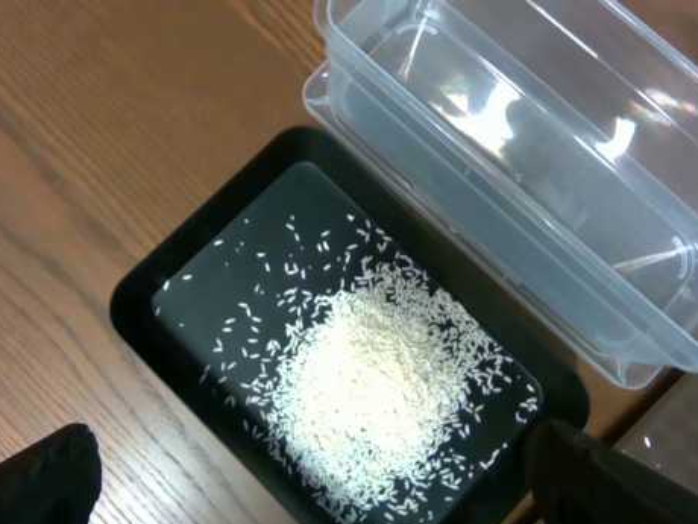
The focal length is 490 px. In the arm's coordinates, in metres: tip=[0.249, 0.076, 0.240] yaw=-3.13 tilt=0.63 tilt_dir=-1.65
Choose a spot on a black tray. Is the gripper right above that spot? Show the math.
Black tray: at (160, 336)
Going straight down, the gripper lands at: (285, 384)
Gap right in the image ~ -0.087 m
Gap up in the image ~ 0.031 m
Image right, in the arm's axes = (cos(yaw), sin(yaw)) = (cos(-3.13), sin(-3.13)) = (-1.000, -0.012)
Image up, in the arm's axes = (-sin(yaw), cos(yaw)) = (0.012, -1.000)
Move = gap right * image right + gap up * image up = -0.087 * (-1.000, -0.012) + 0.031 * (0.012, -1.000) = (0.087, -0.030) m
Goal = tip + move = (0.249, 0.076) + (0.087, -0.030) = (0.336, 0.046) m
Distance to move = sqrt(0.087**2 + (-0.030)**2) = 0.092 m
Lined up (within 0.02 m)? 0.092 >= 0.02, so no
